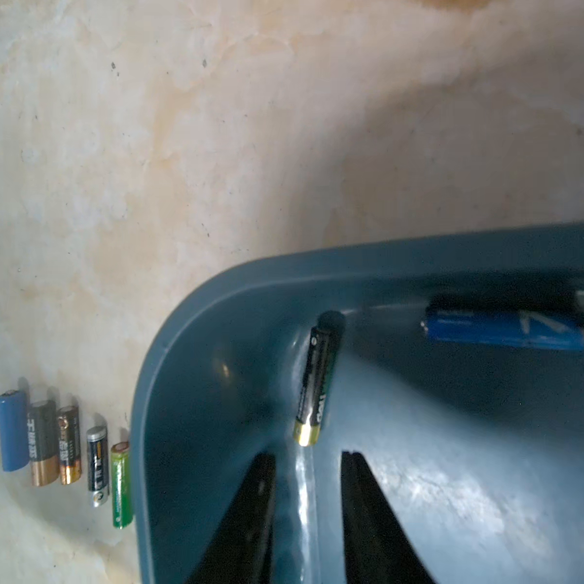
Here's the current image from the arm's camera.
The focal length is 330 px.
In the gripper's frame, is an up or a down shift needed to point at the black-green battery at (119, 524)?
Down
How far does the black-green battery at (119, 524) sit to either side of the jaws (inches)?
3.8 in to the left
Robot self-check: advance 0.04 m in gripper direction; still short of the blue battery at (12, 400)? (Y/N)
Y
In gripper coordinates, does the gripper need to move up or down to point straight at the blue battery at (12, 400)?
Down
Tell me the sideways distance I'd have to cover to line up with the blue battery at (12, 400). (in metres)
0.183 m to the left
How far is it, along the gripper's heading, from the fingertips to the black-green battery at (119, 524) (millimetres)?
Roughly 41 mm
